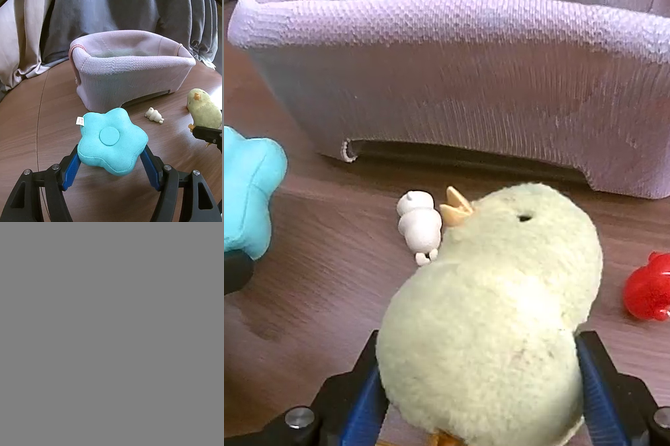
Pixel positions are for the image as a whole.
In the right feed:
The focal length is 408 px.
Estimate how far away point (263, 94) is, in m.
0.279
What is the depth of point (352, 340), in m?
0.166
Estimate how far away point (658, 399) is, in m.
0.142
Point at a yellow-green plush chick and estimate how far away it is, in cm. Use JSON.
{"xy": [497, 323], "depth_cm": 8.4}
